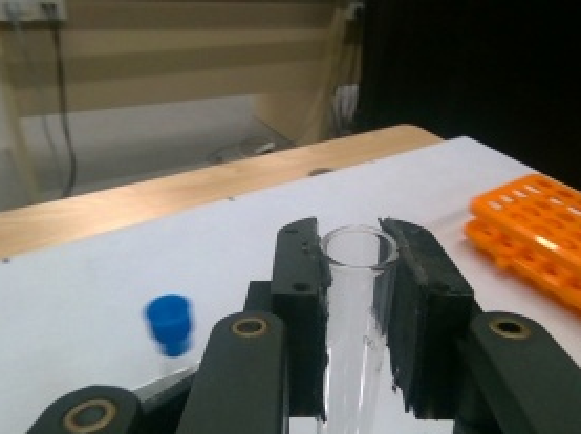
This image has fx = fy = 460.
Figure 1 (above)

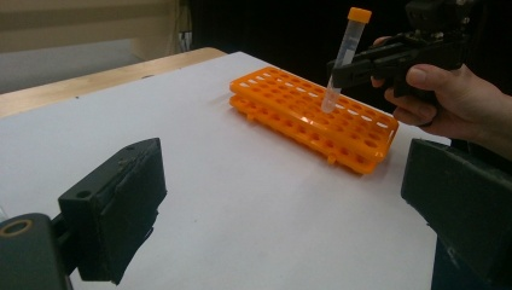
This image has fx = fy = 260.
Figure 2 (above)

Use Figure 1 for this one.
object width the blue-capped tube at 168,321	14mm
